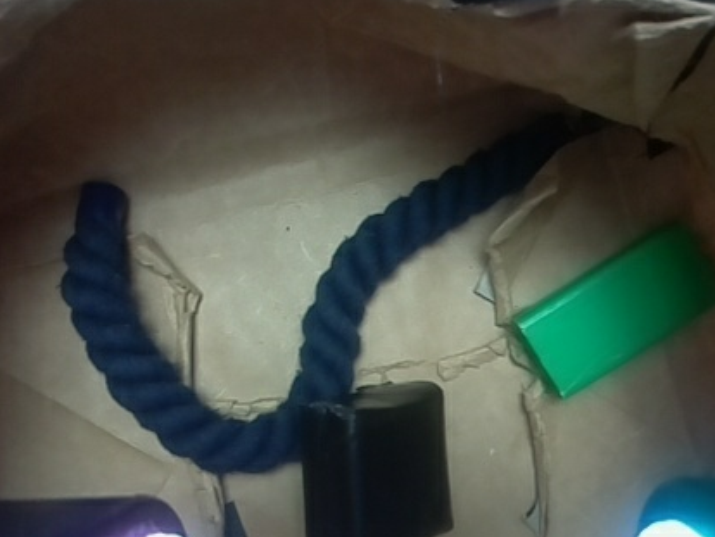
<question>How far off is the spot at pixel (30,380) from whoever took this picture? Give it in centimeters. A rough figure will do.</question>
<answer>around 18 centimeters</answer>
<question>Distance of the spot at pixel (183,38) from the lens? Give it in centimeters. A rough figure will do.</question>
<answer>around 14 centimeters</answer>
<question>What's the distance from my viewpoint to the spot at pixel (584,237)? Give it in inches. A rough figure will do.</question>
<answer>around 7 inches</answer>
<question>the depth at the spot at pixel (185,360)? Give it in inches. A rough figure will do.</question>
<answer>around 7 inches</answer>
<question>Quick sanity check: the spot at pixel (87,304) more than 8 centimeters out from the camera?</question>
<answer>yes</answer>
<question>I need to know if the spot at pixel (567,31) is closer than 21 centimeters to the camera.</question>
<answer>yes</answer>
